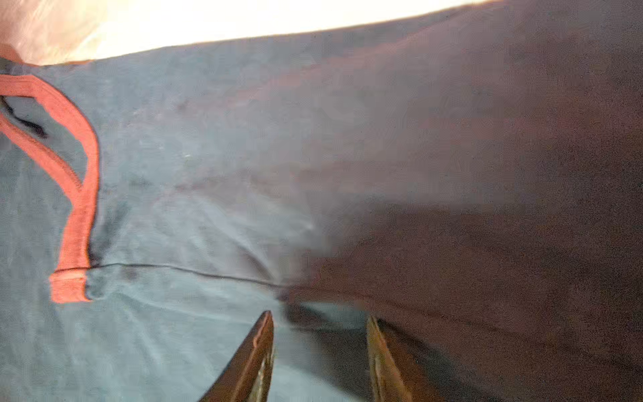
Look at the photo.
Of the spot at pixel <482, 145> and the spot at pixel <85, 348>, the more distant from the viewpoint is the spot at pixel <85, 348>.
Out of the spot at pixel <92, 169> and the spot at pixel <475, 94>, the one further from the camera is the spot at pixel <92, 169>.
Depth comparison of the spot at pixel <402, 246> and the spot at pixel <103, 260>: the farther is the spot at pixel <103, 260>.
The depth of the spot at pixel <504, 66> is 9.2 cm.
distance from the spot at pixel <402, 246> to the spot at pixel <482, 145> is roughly 5.0 cm
